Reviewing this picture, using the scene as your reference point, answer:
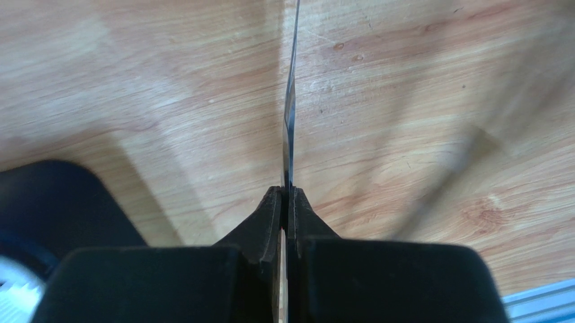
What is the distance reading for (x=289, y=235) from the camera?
85mm

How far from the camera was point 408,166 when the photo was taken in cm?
17.8

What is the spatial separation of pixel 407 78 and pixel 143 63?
130 millimetres

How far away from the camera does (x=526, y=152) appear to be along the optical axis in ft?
0.604

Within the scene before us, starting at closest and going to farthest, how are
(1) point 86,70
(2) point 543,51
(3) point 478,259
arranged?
(3) point 478,259, (1) point 86,70, (2) point 543,51

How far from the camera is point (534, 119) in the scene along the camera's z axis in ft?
0.565

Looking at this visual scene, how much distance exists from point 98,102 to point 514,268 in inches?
12.98

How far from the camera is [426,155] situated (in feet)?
0.577

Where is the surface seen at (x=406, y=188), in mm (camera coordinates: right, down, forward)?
(79, 18, 187)

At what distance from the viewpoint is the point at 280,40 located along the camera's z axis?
134 millimetres

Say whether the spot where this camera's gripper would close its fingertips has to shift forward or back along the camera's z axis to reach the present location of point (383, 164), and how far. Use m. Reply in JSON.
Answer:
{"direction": "forward", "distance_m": 0.026}

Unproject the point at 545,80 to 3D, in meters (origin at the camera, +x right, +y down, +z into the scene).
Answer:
(0.146, -0.045, 0.160)

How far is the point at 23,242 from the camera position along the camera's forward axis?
0.108 metres

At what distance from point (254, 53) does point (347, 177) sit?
0.090 m

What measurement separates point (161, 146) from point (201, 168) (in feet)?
0.078

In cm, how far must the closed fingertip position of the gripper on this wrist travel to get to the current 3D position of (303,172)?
2.7

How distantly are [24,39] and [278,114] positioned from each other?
0.114 metres

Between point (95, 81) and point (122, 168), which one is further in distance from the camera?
point (122, 168)

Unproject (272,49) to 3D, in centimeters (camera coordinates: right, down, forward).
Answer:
(-0.5, -5.2, 13.5)

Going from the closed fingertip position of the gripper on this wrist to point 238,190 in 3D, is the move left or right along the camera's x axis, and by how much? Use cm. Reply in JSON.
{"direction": "left", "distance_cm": 2.6}

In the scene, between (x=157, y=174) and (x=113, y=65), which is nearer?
(x=113, y=65)

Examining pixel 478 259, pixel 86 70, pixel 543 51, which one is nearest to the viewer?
pixel 478 259

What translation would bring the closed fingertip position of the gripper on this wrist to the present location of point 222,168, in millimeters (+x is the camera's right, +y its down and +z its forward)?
(-34, -12, 14)

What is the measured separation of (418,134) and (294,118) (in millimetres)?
75

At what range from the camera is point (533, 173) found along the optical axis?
194 millimetres

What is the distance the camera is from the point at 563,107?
0.560 feet

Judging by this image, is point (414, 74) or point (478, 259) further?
point (414, 74)
